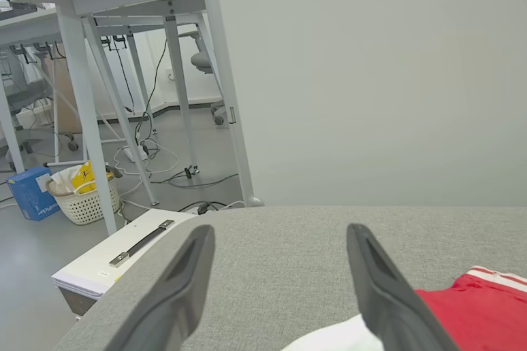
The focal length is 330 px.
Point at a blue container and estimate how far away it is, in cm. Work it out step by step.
Location: (26, 185)
Edges: (26, 171), (46, 217)
Size in the image = sqrt((46 - 26)^2 + (217 - 171)^2) = 50 px
Physical size ≈ 21.8 cm
Depth = focal length * physical size / size in the image = 330 * 21.8 / 50 = 143.9 cm
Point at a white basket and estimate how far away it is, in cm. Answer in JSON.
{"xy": [78, 204], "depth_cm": 132.5}
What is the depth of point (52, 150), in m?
2.347
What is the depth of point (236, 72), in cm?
64.7
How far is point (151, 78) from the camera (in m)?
2.900
